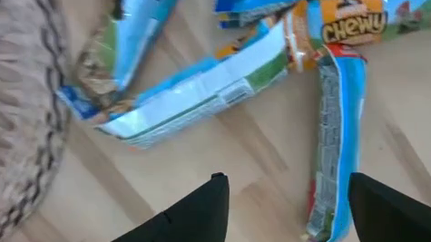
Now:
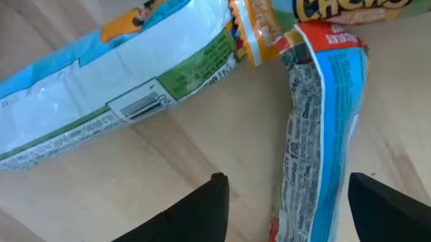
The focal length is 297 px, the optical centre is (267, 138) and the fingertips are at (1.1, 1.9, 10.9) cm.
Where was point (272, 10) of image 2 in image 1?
[309, 39]
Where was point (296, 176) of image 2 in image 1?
[327, 137]
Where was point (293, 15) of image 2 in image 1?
[321, 40]
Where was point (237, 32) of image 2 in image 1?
[289, 52]
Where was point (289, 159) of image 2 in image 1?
[322, 127]
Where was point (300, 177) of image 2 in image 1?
[330, 137]
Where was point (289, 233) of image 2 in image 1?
[324, 187]
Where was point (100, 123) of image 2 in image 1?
[211, 105]
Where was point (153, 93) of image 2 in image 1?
[242, 86]
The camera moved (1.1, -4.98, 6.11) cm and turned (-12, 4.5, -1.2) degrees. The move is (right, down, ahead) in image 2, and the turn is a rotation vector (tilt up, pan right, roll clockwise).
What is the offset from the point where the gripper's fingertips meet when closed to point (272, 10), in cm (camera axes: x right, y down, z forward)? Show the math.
Match in image 1: (309, 39)
Lens distortion: small
Corrected for the turn = (309, 39) rotated by (12, -4.5, 1.2) degrees = (291, -34)
Parallax in y = -34 − 10 = -44 px
Pixels from centre = -34 − 138 = -172 px
Depth = (focal length × move down − pixels from centre × move ahead) / parallax = (297 × (-4.98) − (-172) × 6.11) / (-44) = (-1479.06 − (-1050.92)) / (-44) = -428.14 / (-44) = 9.7 cm
Right of the camera = (x − centre x) × depth / focal length = (272 − 267) × 9.7 / 297 = 0.2 cm
Down from the camera = (y − centre y) × depth / focal length = (10 − 138) × 9.7 / 297 = -4.2 cm
From the fingertips = (right, down, depth) − fingertips = (0.2, -4.2, 9.7) − (1.1, 1.9, 10.9) = (-0.9, -6.1, -1.2) cm
Between the fingers? no
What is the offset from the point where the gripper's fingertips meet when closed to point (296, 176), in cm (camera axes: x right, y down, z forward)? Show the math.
Match in image 1: (327, 137)
Lens distortion: small
Corrected for the turn = (327, 137) rotated by (12, -4.5, 1.2) degrees = (305, 75)
Parallax in y = 75 − 176 = -101 px
Pixels from centre = 75 − 138 = -63 px
Depth = (focal length × move down − pixels from centre × move ahead) / parallax = (297 × (-4.98) − (-63) × 6.11) / (-101) = (-1479.06 − (-384.93)) / (-101) = -1094.13 / (-101) = 10.8 cm
Right of the camera = (x − centre x) × depth / focal length = (296 − 267) × 10.8 / 297 = 1.1 cm
Down from the camera = (y − centre y) × depth / focal length = (176 − 138) × 10.8 / 297 = 1.4 cm
From the fingertips = (right, down, depth) − fingertips = (1.1, 1.4, 10.8) − (1.1, 1.9, 10.9) = (0.0, -0.5, -0.1) cm
Between the fingers? yes
